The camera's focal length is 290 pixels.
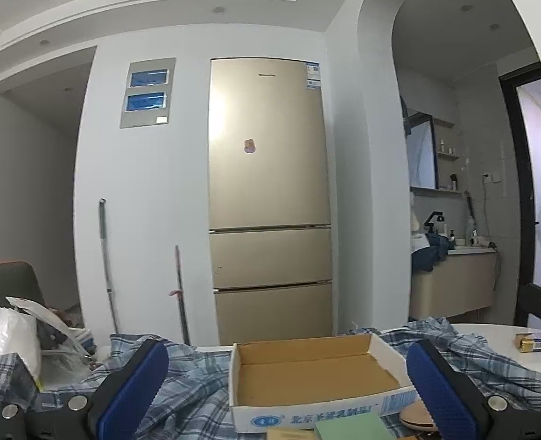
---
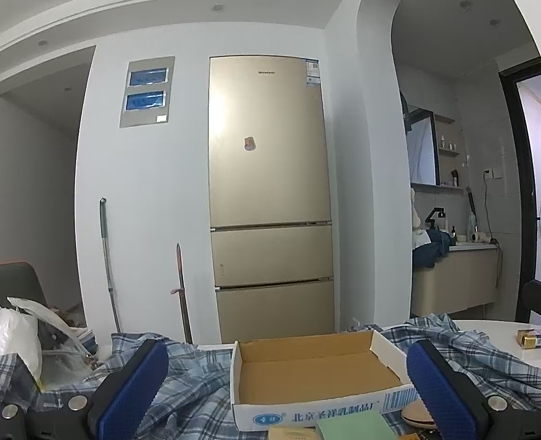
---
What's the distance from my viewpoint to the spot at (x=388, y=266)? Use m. ~1.37 metres
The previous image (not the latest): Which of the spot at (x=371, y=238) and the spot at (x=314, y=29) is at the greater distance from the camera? the spot at (x=314, y=29)
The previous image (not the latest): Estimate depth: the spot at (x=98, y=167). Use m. ~1.57 metres
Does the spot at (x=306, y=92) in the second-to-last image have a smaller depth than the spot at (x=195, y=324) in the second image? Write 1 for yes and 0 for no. 1
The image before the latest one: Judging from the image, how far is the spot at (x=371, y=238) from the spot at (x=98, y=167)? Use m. ~1.67 metres
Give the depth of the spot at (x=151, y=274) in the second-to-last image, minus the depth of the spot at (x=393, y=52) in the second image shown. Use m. -0.25 metres
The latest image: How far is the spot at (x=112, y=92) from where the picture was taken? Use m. ~1.58 metres
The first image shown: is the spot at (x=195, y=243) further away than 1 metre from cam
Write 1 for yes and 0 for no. 1
